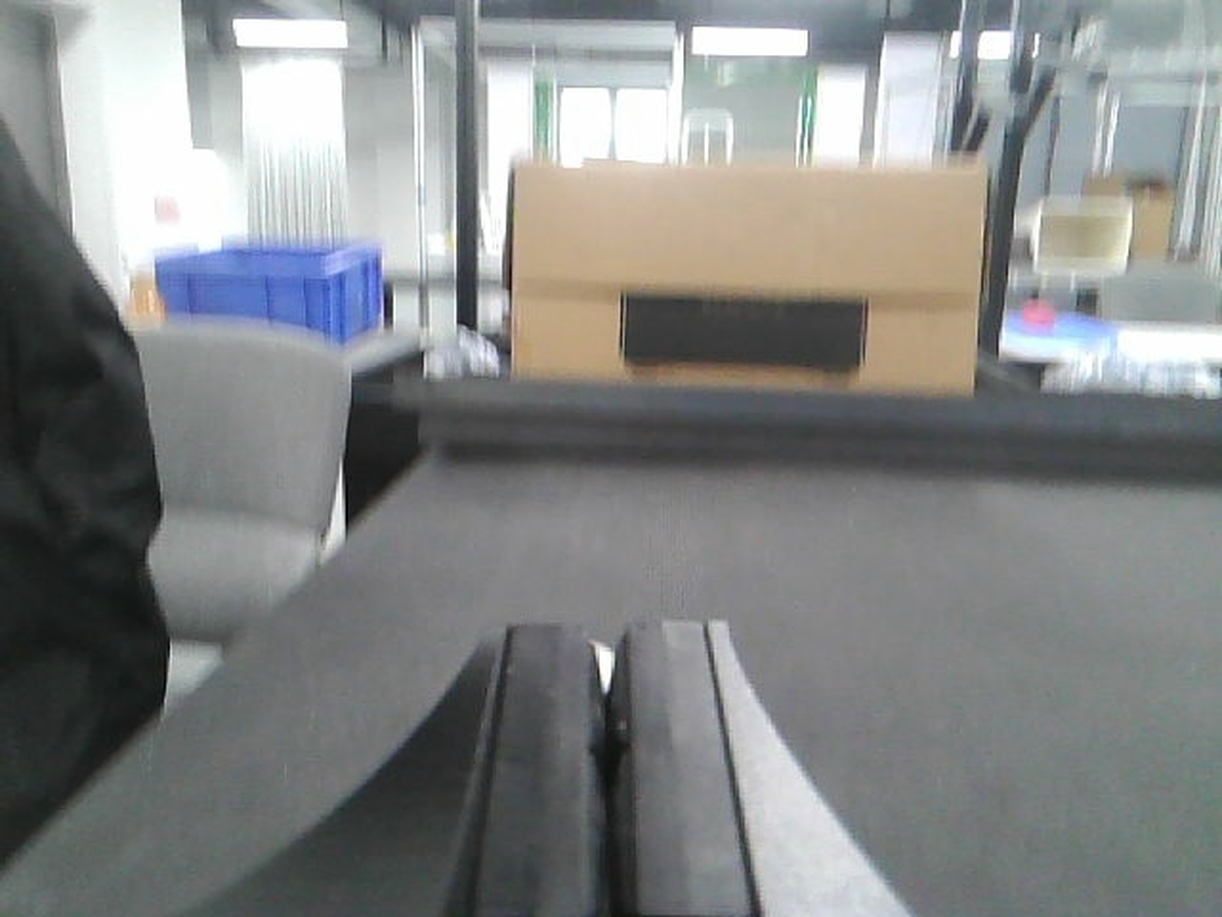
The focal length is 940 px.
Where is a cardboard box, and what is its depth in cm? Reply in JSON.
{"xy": [783, 276], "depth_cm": 92.1}
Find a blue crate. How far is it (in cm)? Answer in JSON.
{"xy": [333, 304], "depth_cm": 159.3}
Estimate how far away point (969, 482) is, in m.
0.825
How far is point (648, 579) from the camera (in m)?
0.612
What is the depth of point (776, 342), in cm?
93.1
